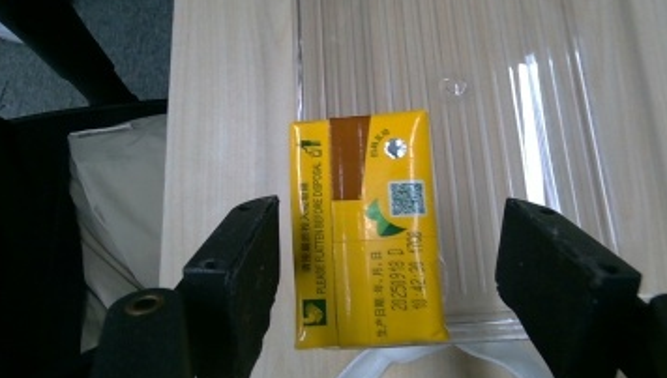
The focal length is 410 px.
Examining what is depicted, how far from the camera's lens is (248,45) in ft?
0.85

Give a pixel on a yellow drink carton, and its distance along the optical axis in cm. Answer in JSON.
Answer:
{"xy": [370, 227], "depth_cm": 10.7}

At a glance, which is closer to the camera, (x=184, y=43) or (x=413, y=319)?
(x=413, y=319)

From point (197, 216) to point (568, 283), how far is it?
202 mm

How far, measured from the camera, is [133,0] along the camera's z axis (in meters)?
1.08

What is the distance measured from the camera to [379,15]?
0.26m

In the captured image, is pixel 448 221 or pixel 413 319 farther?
pixel 448 221

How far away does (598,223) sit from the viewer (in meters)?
0.21

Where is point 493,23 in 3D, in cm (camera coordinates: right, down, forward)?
(9.9, -10.2, 24.7)

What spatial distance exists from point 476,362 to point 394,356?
1.76 inches

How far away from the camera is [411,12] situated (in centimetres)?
25.4

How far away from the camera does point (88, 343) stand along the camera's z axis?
1.010 ft

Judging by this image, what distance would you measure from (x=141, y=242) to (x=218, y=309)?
0.963 ft

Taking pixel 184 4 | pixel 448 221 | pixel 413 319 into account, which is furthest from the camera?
pixel 184 4

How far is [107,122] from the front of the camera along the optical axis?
45.6 cm

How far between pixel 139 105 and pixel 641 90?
47.2 centimetres

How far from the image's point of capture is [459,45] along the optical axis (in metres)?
0.25

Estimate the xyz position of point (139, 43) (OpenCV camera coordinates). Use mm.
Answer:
(-488, -367, 1048)
